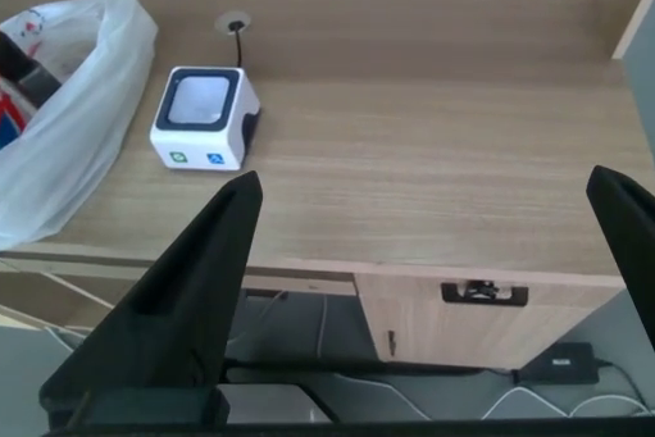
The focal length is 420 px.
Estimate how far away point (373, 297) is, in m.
0.589
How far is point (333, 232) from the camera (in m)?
0.456
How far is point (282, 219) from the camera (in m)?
0.465
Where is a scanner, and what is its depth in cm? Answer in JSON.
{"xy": [207, 117], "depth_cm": 47.6}
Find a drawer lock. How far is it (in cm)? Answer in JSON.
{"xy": [474, 290], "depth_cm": 49.0}
